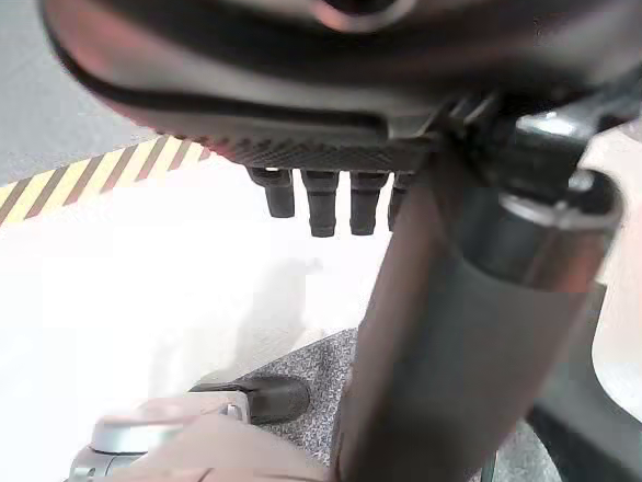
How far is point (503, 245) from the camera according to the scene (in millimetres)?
51

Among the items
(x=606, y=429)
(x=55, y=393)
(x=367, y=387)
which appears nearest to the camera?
(x=367, y=387)

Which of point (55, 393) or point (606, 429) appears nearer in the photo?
point (606, 429)

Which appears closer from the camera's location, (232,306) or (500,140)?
(500,140)

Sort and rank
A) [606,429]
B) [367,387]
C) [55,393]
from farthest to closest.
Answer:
[55,393] > [606,429] > [367,387]

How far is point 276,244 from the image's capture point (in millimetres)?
623

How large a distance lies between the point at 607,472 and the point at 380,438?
1.105 feet

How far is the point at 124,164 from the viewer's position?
60.9 centimetres

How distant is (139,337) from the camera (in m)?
0.542

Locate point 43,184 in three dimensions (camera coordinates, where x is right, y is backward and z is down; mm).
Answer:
(-459, -580, -93)

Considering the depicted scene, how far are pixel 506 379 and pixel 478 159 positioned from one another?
0.041 m

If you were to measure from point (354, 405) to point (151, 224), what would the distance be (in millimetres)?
594

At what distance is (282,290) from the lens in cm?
60.5

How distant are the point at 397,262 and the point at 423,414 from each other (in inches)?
1.32

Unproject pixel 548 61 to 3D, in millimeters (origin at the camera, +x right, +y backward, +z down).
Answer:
(34, -48, -27)

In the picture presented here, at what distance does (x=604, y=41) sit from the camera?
0.151 ft

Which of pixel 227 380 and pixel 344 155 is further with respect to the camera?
pixel 227 380

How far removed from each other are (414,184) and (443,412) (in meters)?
0.048

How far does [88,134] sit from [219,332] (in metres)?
0.419

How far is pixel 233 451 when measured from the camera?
131 mm

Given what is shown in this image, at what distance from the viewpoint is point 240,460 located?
12.3cm

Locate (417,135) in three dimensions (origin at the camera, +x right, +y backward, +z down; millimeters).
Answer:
(19, -63, -20)

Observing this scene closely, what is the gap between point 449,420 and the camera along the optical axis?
68 millimetres
